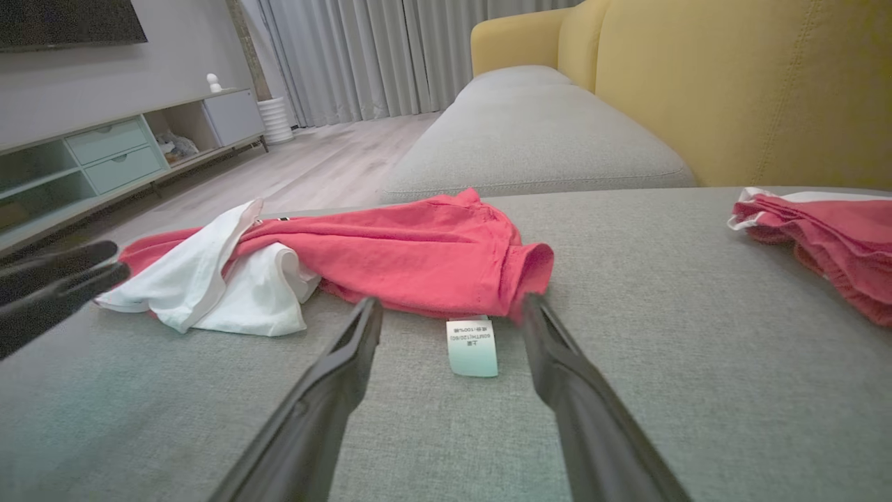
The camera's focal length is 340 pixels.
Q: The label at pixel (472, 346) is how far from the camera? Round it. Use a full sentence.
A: The distance between the lens and the label at pixel (472, 346) is 0.18 metres.
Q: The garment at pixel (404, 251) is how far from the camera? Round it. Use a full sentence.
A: The distance between the lens and the garment at pixel (404, 251) is 0.25 metres.
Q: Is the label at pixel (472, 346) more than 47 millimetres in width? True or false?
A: False.
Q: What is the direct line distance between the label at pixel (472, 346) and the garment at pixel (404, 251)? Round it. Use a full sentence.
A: The distance of the label at pixel (472, 346) from the garment at pixel (404, 251) is about 0.09 metres.
